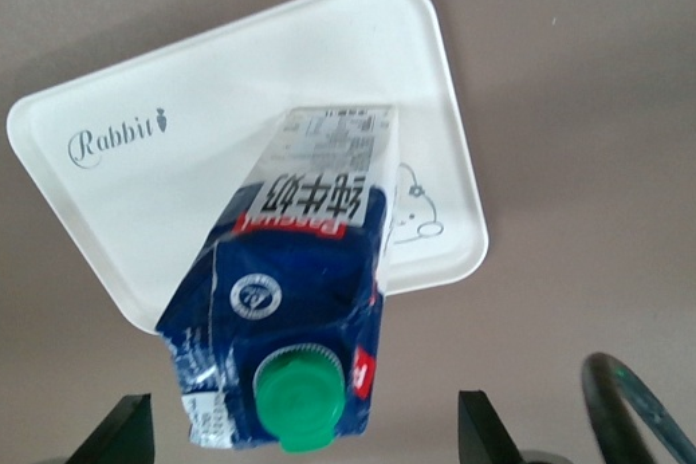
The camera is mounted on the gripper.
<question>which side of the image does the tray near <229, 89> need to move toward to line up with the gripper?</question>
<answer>Right.</answer>
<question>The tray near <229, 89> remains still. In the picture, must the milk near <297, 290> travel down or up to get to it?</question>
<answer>Up.</answer>
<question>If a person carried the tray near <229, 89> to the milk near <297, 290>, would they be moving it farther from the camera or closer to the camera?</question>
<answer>Closer.</answer>
